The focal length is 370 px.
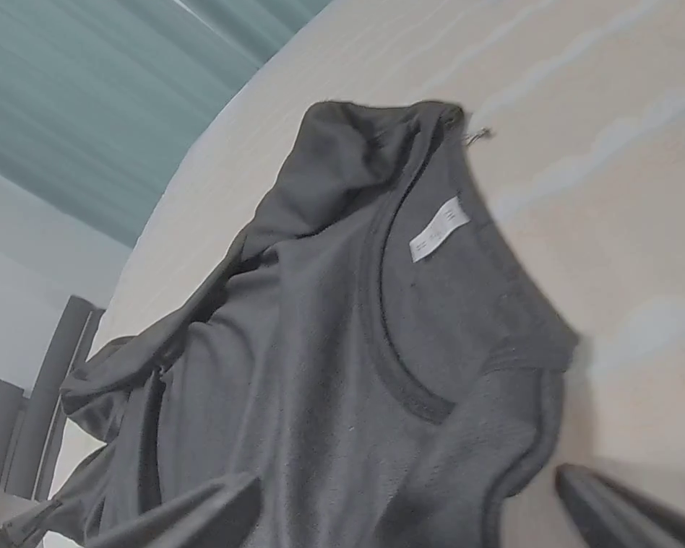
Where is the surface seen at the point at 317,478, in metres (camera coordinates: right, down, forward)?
(-0.013, 0.087, 0.149)

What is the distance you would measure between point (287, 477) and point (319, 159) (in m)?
0.19

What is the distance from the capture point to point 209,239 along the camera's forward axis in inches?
18.54

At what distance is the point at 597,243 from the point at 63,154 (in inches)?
98.81

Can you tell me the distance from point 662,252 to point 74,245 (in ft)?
9.17

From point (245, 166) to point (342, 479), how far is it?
0.47m

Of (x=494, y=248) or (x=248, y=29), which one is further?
(x=248, y=29)

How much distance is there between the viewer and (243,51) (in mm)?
1448

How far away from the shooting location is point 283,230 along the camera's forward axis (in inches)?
10.73

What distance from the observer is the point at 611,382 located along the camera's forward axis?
0.09 metres

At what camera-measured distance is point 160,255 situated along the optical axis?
69.5 centimetres

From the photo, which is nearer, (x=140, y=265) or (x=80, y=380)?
(x=80, y=380)

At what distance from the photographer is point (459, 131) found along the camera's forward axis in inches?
7.75

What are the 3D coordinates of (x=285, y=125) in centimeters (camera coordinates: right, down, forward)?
(-7.8, -19.7, 48.4)

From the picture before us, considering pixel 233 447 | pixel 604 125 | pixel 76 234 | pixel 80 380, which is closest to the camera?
pixel 604 125

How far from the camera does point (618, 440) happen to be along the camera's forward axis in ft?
0.27

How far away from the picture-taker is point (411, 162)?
213mm

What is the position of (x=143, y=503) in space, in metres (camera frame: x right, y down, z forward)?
(-0.167, 0.182, 0.259)

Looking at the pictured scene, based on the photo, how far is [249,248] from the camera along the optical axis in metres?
0.30

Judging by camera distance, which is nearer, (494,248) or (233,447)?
(494,248)

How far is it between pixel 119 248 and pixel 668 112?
2845 mm

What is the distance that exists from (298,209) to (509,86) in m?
0.16

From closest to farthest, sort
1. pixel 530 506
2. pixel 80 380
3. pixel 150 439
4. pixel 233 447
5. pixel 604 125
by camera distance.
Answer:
1. pixel 530 506
2. pixel 604 125
3. pixel 233 447
4. pixel 150 439
5. pixel 80 380
